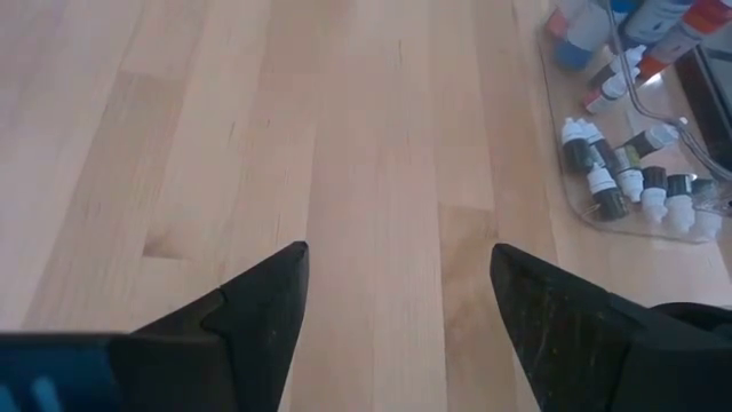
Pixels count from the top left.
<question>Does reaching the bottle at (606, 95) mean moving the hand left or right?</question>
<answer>Right for the bottle at (606, 95).</answer>
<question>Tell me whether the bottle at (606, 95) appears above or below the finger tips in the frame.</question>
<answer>The bottle at (606, 95) appears above the finger tips in the frame.</answer>
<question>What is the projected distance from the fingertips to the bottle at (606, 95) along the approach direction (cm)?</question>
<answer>That'd be 23.5 cm.</answer>
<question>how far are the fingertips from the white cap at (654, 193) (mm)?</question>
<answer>290 mm in a straight line.</answer>
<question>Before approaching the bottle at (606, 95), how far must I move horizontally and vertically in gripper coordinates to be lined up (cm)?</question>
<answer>It's 19.9 cm right and 3.4 cm up.</answer>
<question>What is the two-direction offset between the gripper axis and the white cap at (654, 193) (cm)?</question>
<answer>You'd move 22.2 cm right and 3.8 cm down.</answer>
